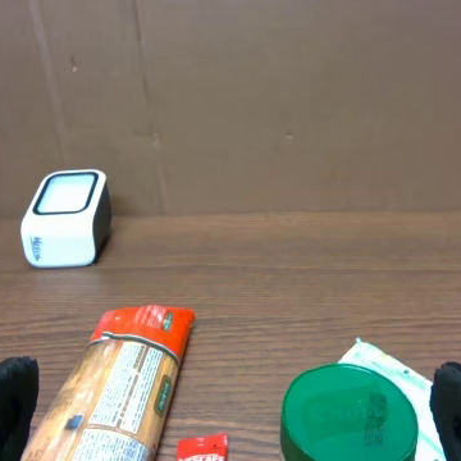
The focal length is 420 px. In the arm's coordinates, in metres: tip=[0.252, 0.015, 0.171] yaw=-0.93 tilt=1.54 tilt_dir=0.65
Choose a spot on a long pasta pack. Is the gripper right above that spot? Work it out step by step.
Long pasta pack: pixel (103, 424)
Where the gripper would land: below the image
Gap right in the image ≈ -0.091 m
Gap up in the image ≈ 0.108 m
Image right, in the arm's axes = (cos(yaw), sin(yaw)) = (cos(-0.93), sin(-0.93)) = (0.598, -0.802)
Image up, in the arm's axes = (-sin(yaw), cos(yaw)) = (0.802, 0.598)
Move = gap right × image right + gap up × image up = -0.091 × (0.598, -0.802) + 0.108 × (0.802, 0.598) = (0.032, 0.138) m
New position = tip + move = (0.252, 0.015) + (0.032, 0.138) = (0.284, 0.153) m
Distance to move = √(0.032² + 0.138²) = 0.142 m
Lined up (within 0.02 m)? 0.142 ≥ 0.02, so no
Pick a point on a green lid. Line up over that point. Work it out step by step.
Green lid: pixel (347, 411)
Where the gripper would land: below the image
Gap right in the image ≈ 0.048 m
Gap up in the image ≈ 0.070 m
Image right, in the arm's axes = (cos(yaw), sin(yaw)) = (cos(-0.93), sin(-0.93)) = (0.598, -0.802)
Image up, in the arm's axes = (-sin(yaw), cos(yaw)) = (0.802, 0.598)
Move = gap right × image right + gap up × image up = 0.048 × (0.598, -0.802) + 0.070 × (0.802, 0.598) = (0.085, 0.003) m
New position = tip + move = (0.252, 0.015) + (0.085, 0.003) = (0.337, 0.018) m
Distance to move = √(0.085² + 0.003²) = 0.085 m
Lined up before the move (within 0.02 m)? 0.085 ≥ 0.02, so no
